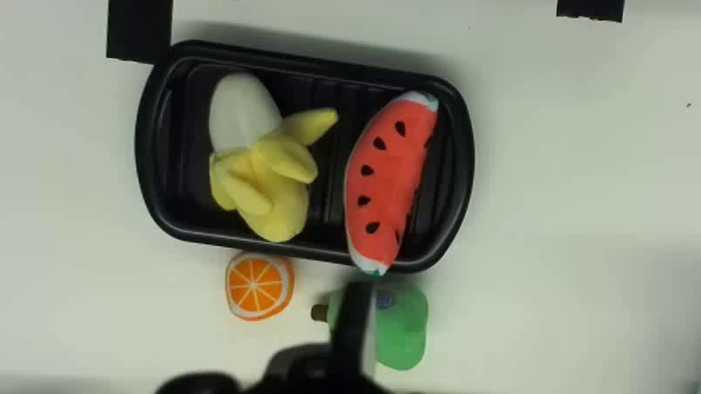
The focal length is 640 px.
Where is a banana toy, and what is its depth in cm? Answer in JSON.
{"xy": [266, 167], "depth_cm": 46.6}
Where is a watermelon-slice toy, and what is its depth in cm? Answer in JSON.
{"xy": [388, 180], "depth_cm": 46.6}
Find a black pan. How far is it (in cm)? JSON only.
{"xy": [314, 71], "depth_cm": 47.5}
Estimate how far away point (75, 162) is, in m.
0.523
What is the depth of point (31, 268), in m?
0.544
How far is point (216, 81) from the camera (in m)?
0.492
